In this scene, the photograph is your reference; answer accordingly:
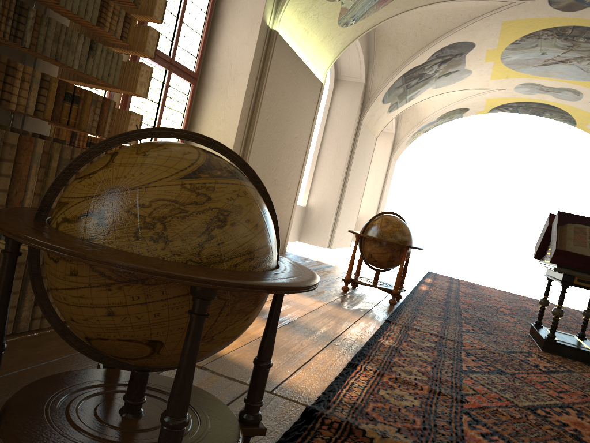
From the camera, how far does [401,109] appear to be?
19.0 meters

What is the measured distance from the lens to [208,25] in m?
8.38

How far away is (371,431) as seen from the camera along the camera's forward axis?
3001 mm

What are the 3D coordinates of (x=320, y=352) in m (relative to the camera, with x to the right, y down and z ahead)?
(0.23, 1.08, 4.54)

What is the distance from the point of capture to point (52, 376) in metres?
2.31

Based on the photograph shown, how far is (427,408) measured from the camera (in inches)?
145

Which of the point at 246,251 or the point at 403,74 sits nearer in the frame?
the point at 246,251

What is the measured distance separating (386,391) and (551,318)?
8.88 metres

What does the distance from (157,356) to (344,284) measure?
7462 mm

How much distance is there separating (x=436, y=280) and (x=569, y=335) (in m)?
6.11

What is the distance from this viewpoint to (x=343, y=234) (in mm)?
17686

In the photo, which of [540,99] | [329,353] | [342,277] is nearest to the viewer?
[329,353]

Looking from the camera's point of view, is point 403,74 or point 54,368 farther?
point 403,74

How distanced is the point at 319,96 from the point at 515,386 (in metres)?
8.30

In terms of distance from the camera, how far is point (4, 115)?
419 cm

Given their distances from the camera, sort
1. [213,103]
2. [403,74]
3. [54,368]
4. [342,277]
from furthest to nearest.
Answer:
[403,74], [342,277], [213,103], [54,368]

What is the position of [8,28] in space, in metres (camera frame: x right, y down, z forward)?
(-1.78, -1.26, 3.18)

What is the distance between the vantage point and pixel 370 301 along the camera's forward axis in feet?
25.9

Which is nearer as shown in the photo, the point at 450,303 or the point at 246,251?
the point at 246,251

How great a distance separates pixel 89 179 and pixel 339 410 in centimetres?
220

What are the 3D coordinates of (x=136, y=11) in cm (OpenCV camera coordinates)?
(-134, -186, 432)

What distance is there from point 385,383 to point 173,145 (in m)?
2.84

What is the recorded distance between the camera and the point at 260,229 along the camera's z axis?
191 centimetres
